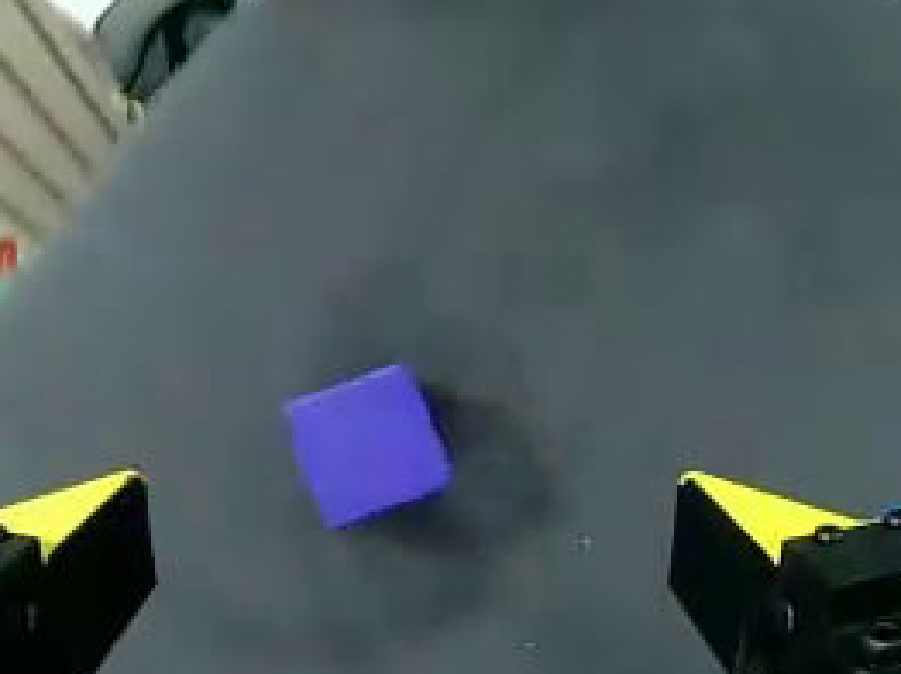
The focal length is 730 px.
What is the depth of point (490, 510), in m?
0.174
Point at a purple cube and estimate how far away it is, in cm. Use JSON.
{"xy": [366, 441], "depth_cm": 15.0}
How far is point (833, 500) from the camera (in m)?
0.177
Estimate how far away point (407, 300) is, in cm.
19.2
